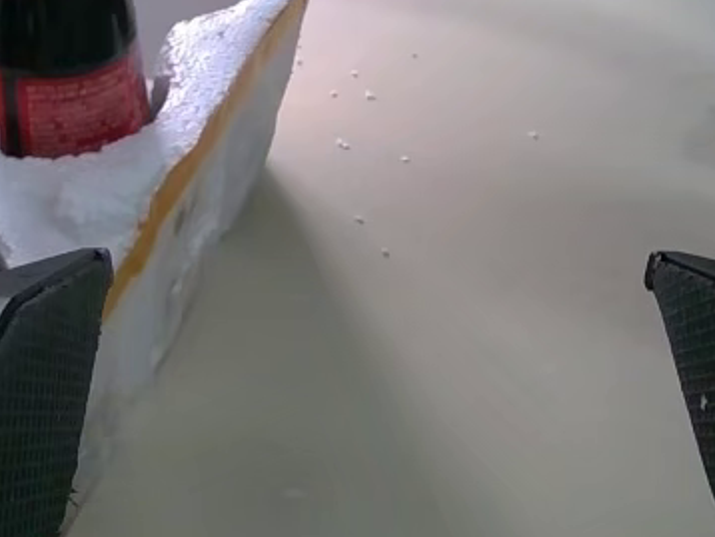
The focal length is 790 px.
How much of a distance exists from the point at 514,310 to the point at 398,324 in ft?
0.163

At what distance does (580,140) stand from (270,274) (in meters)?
0.190

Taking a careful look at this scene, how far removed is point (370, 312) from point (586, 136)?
176 mm

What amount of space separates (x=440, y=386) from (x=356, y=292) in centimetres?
5.0

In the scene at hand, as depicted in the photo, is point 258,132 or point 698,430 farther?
point 258,132

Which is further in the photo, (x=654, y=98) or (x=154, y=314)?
(x=654, y=98)

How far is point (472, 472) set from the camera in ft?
0.885

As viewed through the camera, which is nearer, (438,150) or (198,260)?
(198,260)

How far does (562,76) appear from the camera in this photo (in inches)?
17.52

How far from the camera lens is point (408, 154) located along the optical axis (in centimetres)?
37.3

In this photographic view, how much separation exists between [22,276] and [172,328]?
0.604 ft

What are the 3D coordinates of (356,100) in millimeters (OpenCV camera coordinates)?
(-1, -84, 392)

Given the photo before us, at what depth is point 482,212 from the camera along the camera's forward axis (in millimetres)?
356

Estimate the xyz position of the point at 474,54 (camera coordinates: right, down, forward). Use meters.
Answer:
(0.065, -0.121, 0.441)

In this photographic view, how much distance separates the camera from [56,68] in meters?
0.192

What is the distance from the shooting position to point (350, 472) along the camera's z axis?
10.27 inches

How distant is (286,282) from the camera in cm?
30.8

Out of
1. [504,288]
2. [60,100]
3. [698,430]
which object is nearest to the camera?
[698,430]

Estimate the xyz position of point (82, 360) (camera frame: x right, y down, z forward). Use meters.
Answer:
(-0.033, 0.011, 0.093)

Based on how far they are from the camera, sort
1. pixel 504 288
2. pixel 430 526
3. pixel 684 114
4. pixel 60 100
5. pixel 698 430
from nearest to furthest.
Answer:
1. pixel 698 430
2. pixel 60 100
3. pixel 430 526
4. pixel 504 288
5. pixel 684 114

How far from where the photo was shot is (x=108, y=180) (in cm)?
20.0

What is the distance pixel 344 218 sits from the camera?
13.23 inches

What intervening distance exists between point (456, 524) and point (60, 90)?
17.6 centimetres
